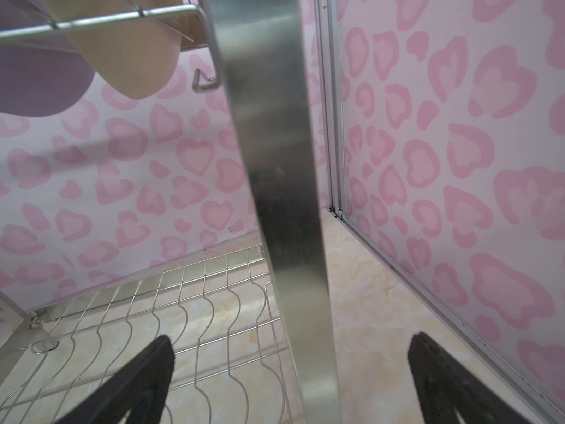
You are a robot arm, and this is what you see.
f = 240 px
What's the z-distance of point (68, 408) from the camera in cm? Number only.
31.0
Compare point (40, 198) with point (189, 348): which one is closer to the camera?
point (189, 348)
What distance separates point (524, 332) from the camera in cm? Number only.
27.3
What depth would a depth sensor at the camera report for point (262, 338) in cm? Number only.
33.9
In three-dimensional space, how far apart are point (40, 198) and point (189, 348) in cm? Number only.
38.0
Tell me the distance between the camera and point (262, 346). [cm] Number only.
33.0
